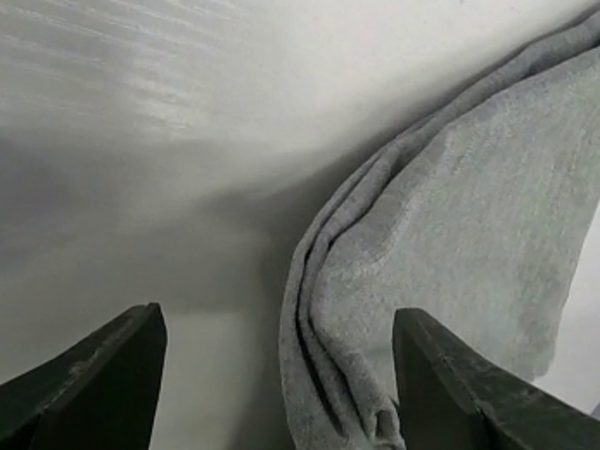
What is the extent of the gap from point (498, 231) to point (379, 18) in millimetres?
132

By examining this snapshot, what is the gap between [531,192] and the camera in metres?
0.28

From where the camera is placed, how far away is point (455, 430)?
0.09m

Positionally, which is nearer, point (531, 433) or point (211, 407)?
point (531, 433)

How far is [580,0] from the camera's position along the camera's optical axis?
0.25m

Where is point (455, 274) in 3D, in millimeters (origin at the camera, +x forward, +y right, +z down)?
(286, 66, 21)

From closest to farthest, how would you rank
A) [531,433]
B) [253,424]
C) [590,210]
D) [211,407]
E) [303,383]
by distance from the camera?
1. [531,433]
2. [303,383]
3. [211,407]
4. [253,424]
5. [590,210]

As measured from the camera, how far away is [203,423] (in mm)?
244

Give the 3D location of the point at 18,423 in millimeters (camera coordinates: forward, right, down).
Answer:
(83, -35, 25)

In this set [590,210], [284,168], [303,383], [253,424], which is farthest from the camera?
[590,210]

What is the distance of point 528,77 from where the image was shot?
0.797 ft

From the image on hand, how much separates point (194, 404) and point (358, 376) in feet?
0.27

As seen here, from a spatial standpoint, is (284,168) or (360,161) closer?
(284,168)

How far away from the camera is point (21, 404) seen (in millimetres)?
90

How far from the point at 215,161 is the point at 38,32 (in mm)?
59

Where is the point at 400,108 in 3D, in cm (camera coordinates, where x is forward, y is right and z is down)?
(21.6, 3.2, -3.7)

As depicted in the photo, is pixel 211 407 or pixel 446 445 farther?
pixel 211 407

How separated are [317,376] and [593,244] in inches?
12.46

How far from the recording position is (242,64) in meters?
0.17

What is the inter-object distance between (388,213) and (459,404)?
123mm

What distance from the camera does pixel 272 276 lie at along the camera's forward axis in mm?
222

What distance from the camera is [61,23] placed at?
0.13 metres
